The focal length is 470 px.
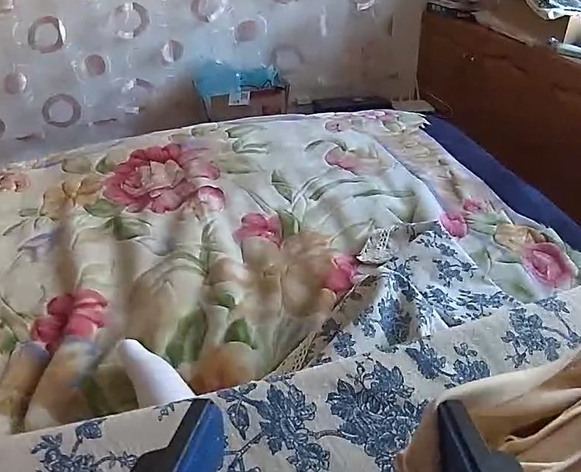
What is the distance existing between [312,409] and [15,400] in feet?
1.583

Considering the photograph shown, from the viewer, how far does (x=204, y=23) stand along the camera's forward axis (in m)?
1.664

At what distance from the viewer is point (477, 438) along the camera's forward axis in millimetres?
88

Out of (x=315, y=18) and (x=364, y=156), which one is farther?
(x=315, y=18)

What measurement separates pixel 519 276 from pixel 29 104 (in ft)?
5.728

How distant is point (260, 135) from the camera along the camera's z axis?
1.155 metres

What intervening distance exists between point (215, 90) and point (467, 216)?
113.4 centimetres

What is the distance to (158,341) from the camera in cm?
58.7

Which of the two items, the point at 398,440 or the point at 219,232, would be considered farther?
the point at 219,232

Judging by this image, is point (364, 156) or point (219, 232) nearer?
point (219, 232)

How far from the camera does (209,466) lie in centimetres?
9.8

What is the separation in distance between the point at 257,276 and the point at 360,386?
490mm

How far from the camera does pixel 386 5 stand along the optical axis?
1802 mm

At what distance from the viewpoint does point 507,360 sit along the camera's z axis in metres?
0.236

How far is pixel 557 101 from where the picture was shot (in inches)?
52.09

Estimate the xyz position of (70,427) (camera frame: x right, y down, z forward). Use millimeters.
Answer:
(-115, 94, 204)

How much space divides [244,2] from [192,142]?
88.7 cm

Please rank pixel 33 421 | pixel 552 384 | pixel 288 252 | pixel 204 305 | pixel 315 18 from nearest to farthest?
1. pixel 552 384
2. pixel 33 421
3. pixel 204 305
4. pixel 288 252
5. pixel 315 18

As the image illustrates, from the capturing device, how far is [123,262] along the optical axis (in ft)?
2.428

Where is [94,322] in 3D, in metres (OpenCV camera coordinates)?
(-0.282, 0.116, 0.616)

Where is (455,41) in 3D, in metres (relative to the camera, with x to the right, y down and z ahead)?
(0.669, -0.837, 1.752)

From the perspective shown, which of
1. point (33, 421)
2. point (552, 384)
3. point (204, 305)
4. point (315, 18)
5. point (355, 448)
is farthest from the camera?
point (315, 18)

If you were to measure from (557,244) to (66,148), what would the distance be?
5.694 feet
